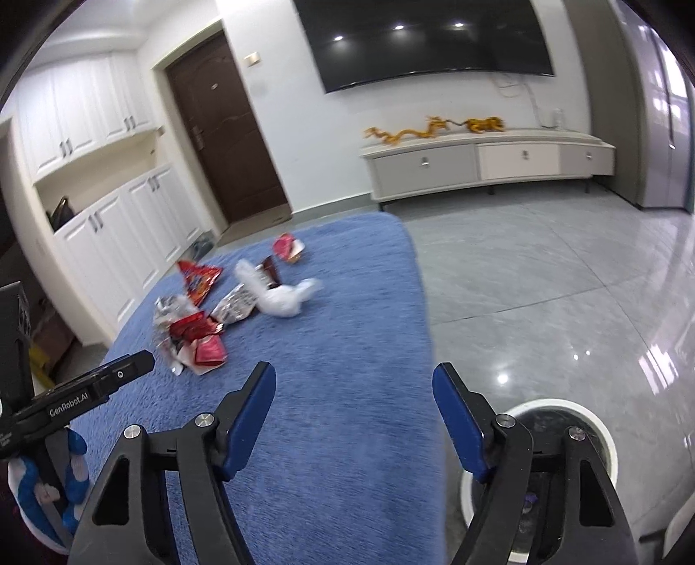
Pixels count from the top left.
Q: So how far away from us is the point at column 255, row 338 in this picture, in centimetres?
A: 27.5 centimetres.
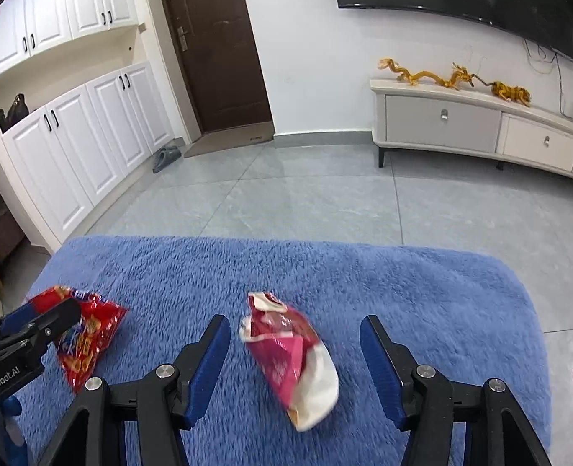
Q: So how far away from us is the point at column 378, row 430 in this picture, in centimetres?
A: 8.8 centimetres.
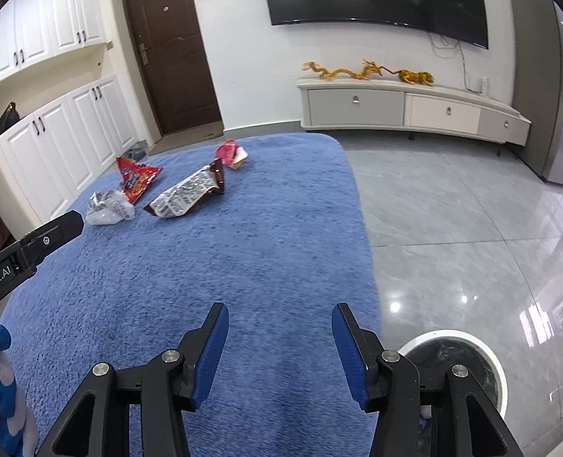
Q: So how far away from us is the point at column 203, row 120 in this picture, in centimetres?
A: 225.2 centimetres.
